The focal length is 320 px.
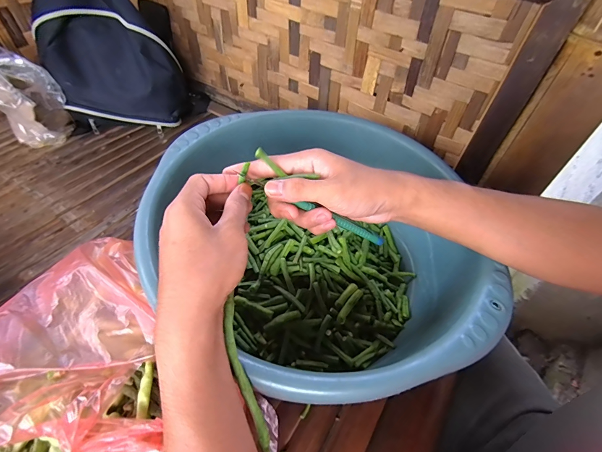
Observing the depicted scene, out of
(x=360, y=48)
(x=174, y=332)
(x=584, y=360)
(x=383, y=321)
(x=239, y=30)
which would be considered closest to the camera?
(x=174, y=332)

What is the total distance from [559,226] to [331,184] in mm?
197

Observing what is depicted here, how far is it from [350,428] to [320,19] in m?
0.542

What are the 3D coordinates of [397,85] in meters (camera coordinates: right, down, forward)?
(0.146, -0.211, 0.478)

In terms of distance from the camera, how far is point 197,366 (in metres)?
0.182

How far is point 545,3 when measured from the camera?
34.2cm

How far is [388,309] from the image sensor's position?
37.7 centimetres

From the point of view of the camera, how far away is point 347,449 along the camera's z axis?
0.316 metres

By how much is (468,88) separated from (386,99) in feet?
0.383

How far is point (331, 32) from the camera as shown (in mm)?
483

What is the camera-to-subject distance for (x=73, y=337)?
263mm

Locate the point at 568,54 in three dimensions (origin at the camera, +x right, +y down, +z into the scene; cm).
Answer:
(29.7, -19.0, 35.3)

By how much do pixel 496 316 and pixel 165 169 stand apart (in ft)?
1.127

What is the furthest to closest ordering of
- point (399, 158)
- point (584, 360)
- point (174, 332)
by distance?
point (584, 360)
point (399, 158)
point (174, 332)

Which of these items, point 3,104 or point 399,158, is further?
point 3,104

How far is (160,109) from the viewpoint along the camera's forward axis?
59.1 centimetres

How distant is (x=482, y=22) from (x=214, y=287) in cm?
43.1

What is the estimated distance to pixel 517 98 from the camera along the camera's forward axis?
406 mm

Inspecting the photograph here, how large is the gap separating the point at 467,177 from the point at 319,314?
1.084 ft

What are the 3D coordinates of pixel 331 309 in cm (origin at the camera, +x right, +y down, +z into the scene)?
(3.4, 9.2, 35.0)

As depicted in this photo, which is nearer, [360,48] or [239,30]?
[360,48]

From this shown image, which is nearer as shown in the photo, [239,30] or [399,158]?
[399,158]

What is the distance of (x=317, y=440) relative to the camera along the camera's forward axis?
32.9cm
